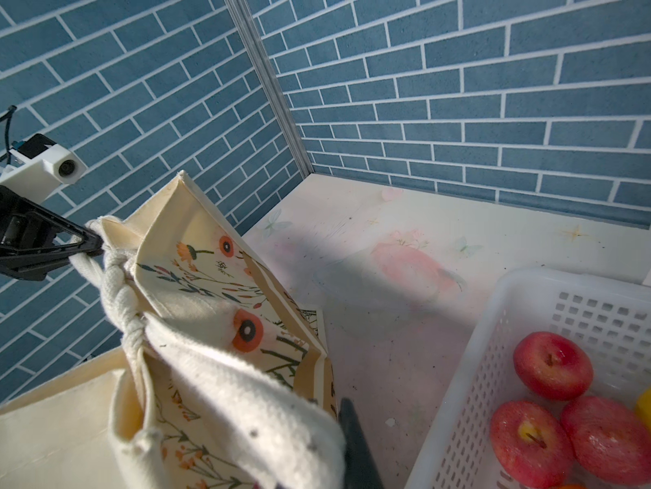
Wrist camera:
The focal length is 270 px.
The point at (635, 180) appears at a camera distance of 39 cm.
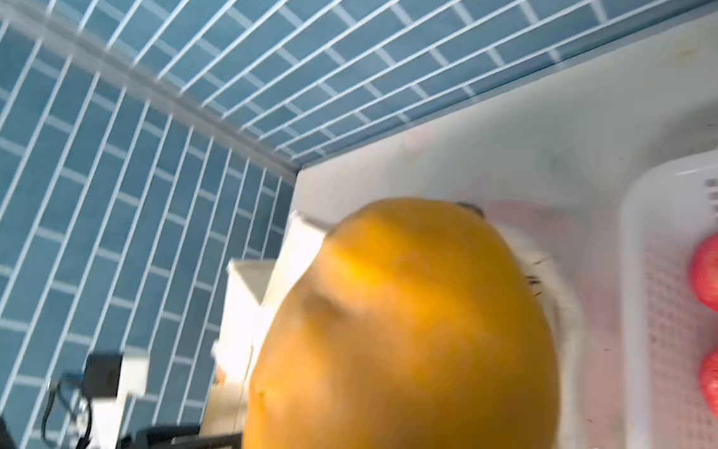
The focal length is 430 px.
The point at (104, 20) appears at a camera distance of 66 cm.
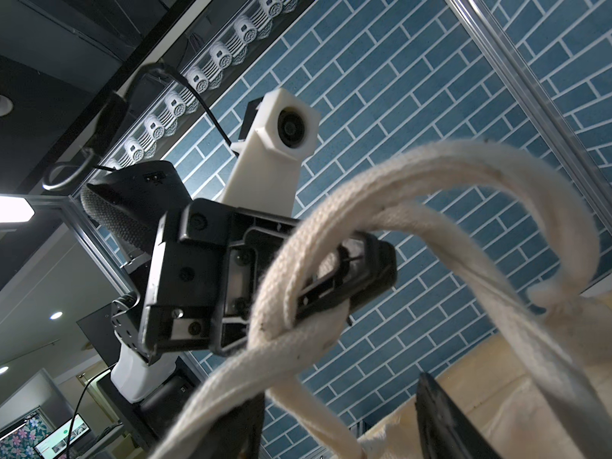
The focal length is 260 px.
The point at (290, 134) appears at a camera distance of 15 cm.
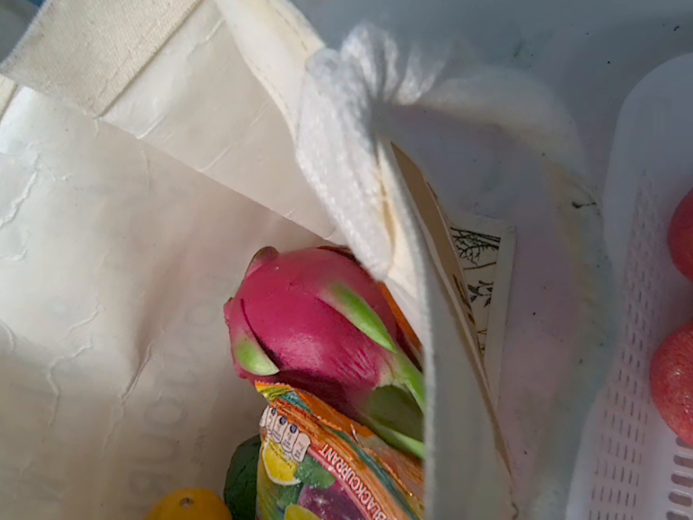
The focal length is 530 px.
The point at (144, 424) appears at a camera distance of 29 cm.
